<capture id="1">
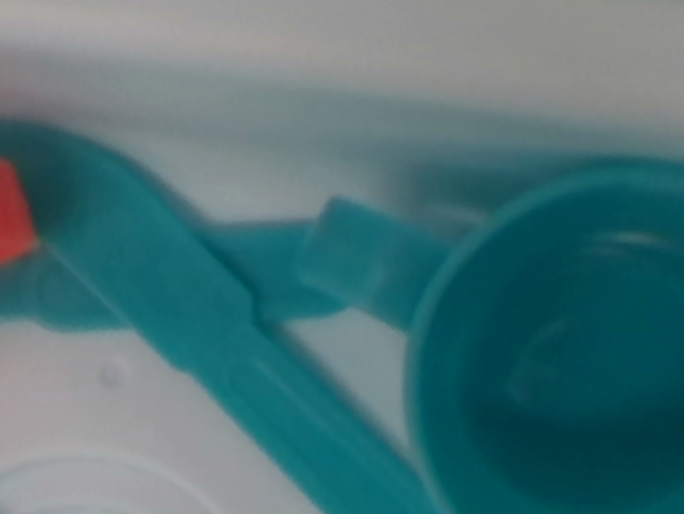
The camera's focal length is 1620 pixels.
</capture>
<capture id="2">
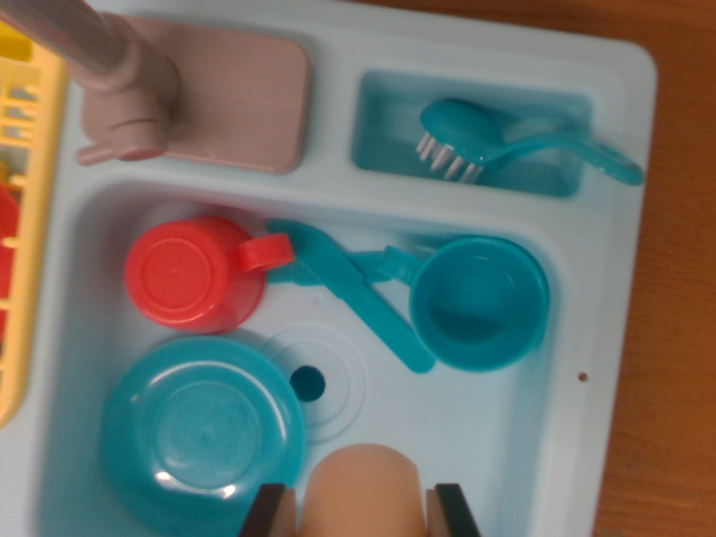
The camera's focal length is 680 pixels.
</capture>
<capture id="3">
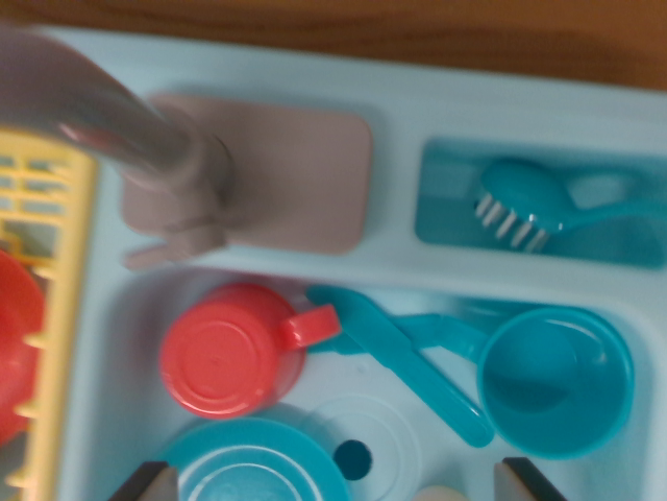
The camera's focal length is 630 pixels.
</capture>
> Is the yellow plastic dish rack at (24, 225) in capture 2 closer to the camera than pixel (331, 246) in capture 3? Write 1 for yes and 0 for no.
0
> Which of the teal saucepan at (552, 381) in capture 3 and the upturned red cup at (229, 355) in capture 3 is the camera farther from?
The teal saucepan.
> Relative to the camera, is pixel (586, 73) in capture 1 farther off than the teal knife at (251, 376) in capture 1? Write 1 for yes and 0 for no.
0
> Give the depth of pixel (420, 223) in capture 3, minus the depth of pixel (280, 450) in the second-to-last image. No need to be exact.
-0.07 metres.
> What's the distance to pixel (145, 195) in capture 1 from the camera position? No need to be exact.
0.25 metres.
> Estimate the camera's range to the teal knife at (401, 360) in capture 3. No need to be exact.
0.28 metres.
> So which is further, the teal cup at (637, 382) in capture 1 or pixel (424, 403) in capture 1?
The teal cup at (637, 382) in capture 1.
